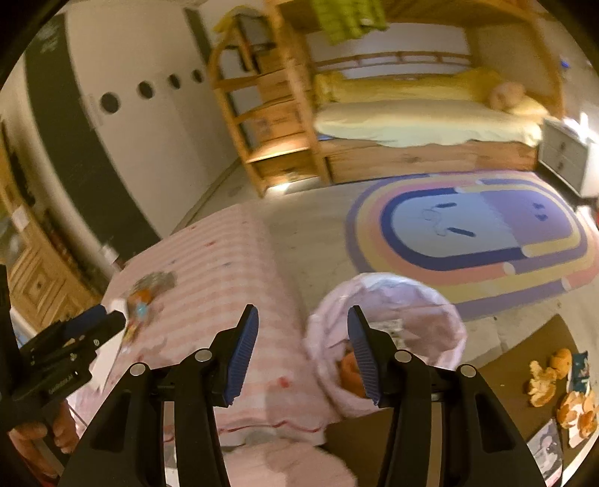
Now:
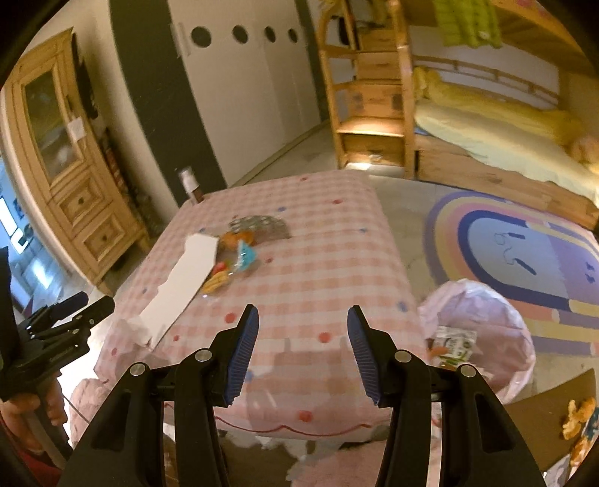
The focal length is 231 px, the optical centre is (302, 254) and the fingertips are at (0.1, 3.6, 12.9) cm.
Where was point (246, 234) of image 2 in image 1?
[143, 292]
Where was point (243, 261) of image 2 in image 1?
[141, 315]
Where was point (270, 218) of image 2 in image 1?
[160, 274]
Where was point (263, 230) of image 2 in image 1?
[154, 286]
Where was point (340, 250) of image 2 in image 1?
[207, 287]
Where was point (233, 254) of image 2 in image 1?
[135, 311]
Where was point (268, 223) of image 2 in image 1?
[157, 279]
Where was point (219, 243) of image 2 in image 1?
[127, 304]
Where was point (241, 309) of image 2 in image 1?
[145, 352]
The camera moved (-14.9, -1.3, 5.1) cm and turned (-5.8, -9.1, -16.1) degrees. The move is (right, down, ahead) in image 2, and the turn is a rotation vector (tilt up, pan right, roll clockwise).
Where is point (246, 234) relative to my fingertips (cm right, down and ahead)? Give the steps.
In image 1: (143, 292)
Lens distortion: too large to triangulate
Estimated depth ≈ 33.3 cm
Right of the camera ≈ -8.3 cm
Down from the camera ≈ -3.0 cm
From the fingertips = (right, down, depth) − fingertips = (-8.3, -3.0, 33.3) − (0.1, 3.6, 12.9) = (-8.4, -6.6, 20.4) cm
If I closed now, would that point be between the fingertips? no
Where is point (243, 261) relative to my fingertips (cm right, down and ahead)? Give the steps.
In image 1: (141, 315)
Lens distortion: too large to triangulate
Estimated depth ≈ 29.4 cm
Right of the camera = (x − centre x) × depth / focal length = (243 − 302) × 29.4 / 231 = -7.5 cm
Down from the camera = (y − centre y) × depth / focal length = (261 − 254) × 29.4 / 231 = 0.9 cm
From the fingertips = (right, down, depth) − fingertips = (-7.5, 0.9, 29.4) − (0.1, 3.6, 12.9) = (-7.6, -2.7, 16.5) cm
If I closed now, would that point be between the fingertips? no
